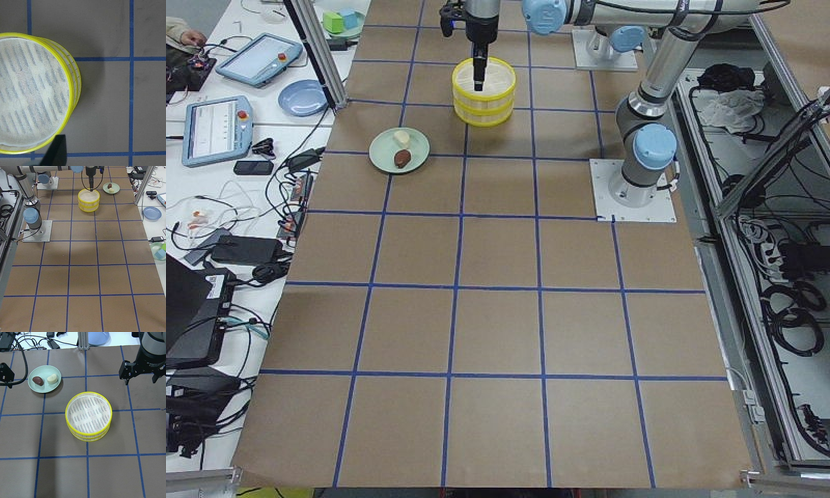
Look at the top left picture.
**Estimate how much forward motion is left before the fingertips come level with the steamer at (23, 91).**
approximately 0.220 m

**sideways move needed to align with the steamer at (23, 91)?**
0.182 m left

